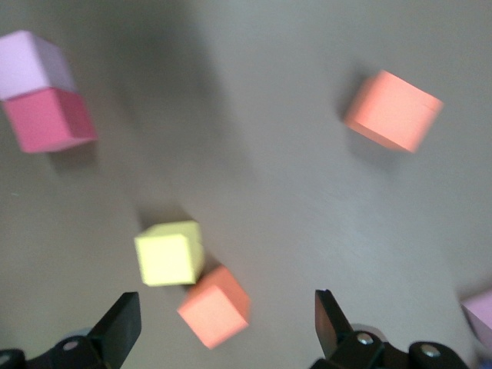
**Question:** Seen from in front of a backlit sign showing this photo, does the pink block at (50,119) appear to the left or right of the red block at (214,309)?
**Answer:** left

**Question:** If this photo were printed on thin paper and viewed from the printed side, on which side would the purple block at (33,63) be: right or left?
**Answer:** left

**Question:** If the red block at (214,309) were moved to the other side of the purple block at (33,63), which way would it travel in the picture, right or left?
**Answer:** left

**Question:** If I crop the image to keep only what lies right of the gripper, will the pink block at (50,119) still be in the crop?
**Answer:** no

**Question:** A horizontal line sweeps up the photo from the bottom edge. Which of the purple block at (33,63) or the red block at (214,309) does it touch first?
**Answer:** the red block

